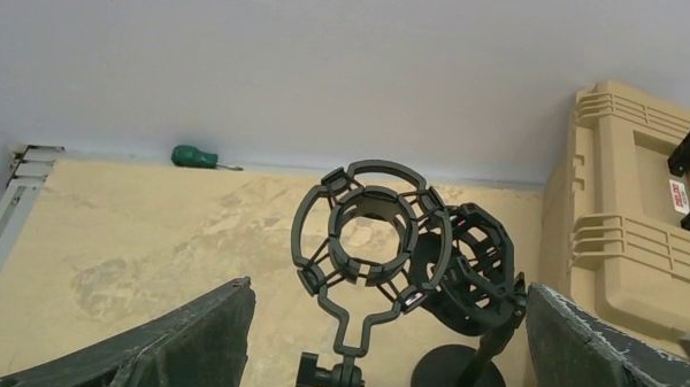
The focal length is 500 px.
[request] Camera directions only: what left/right, up/down and forward/back move takes the black cage-like mount at pixel [411, 210] to the tan case at pixel [661, 277]? Answer in cm. Use signs: + is left and down and forward.
[reply] [-22.4, 5.9, 15.7]
[request] Is the black cage-like mount at pixel [411, 210] skinnier than 22 cm? Yes or no?
[reply] yes
